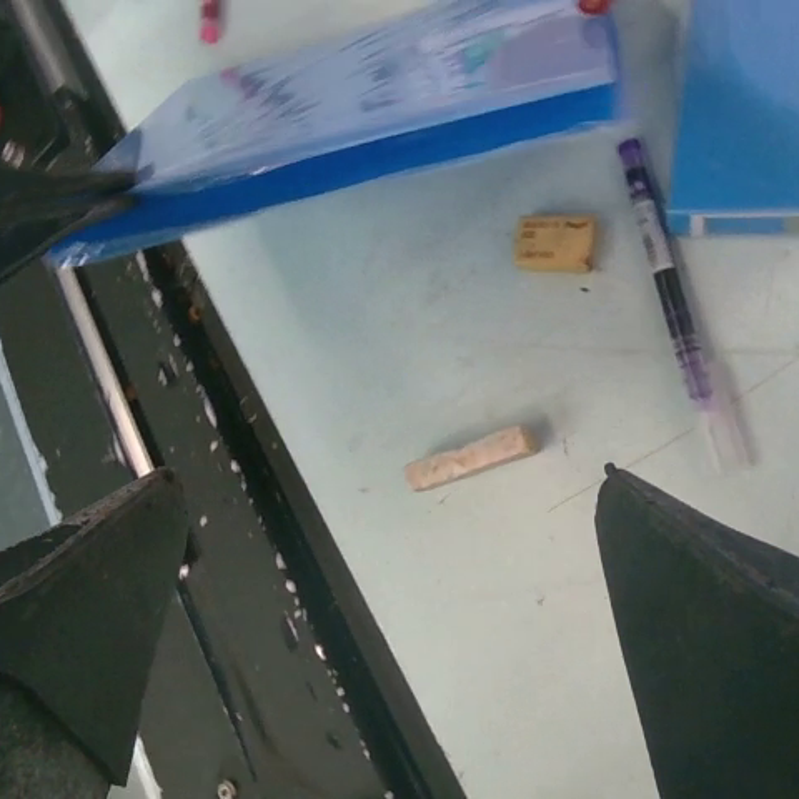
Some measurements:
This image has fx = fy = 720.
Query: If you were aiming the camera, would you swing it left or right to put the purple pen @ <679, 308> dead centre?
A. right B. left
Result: A
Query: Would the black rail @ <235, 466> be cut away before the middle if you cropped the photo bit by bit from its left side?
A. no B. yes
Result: B
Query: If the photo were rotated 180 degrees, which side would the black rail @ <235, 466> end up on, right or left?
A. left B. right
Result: B
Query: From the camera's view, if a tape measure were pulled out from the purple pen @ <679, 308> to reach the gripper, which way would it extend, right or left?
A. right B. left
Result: B
